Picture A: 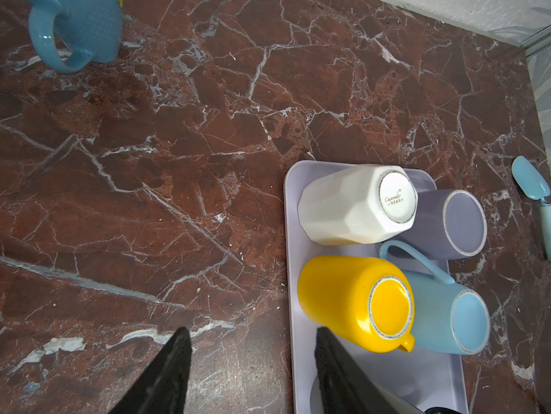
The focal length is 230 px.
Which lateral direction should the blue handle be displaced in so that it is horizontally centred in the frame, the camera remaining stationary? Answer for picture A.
left
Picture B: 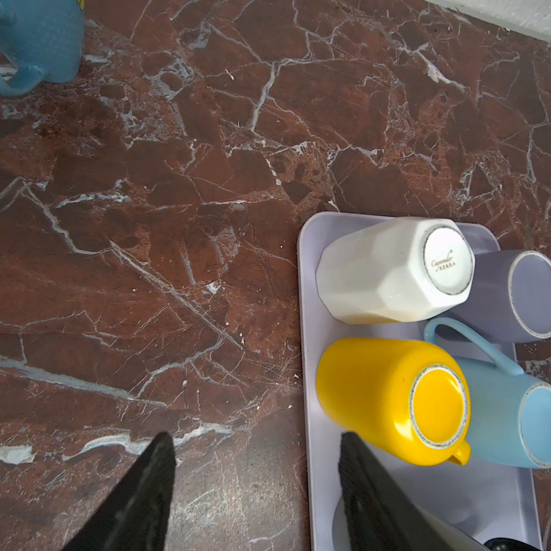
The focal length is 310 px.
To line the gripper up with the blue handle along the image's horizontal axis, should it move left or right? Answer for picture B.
right
